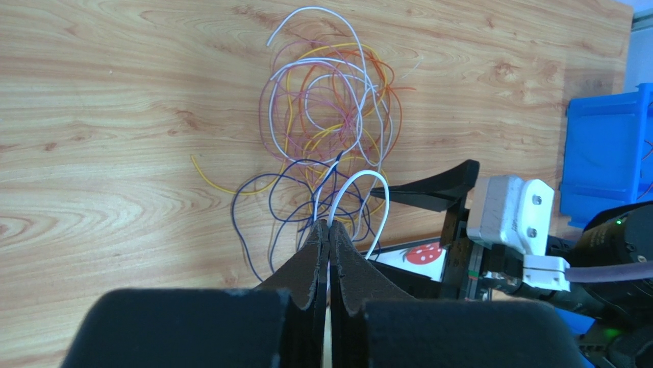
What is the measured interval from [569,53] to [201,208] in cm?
65.2

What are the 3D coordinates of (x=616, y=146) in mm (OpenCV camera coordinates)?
(458, -65, 526)

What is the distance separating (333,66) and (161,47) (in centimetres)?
17.6

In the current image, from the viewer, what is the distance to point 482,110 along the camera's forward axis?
1.638 ft

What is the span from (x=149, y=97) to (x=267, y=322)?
0.336m

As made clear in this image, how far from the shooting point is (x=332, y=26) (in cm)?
37.7

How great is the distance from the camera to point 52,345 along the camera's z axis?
0.981 feet

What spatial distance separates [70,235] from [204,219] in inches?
4.49

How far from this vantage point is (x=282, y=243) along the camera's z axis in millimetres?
385

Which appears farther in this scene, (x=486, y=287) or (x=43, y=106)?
(x=43, y=106)

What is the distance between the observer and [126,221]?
1.025 feet

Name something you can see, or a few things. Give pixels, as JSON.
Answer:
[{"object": "white cable", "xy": [368, 173]}]

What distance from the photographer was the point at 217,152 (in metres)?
0.341

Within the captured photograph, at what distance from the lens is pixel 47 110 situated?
27.7 centimetres

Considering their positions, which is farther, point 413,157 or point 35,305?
point 413,157

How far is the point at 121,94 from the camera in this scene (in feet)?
0.977

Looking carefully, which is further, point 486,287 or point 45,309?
point 45,309

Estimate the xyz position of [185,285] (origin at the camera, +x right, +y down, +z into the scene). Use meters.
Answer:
(-0.151, 0.103, 0.344)
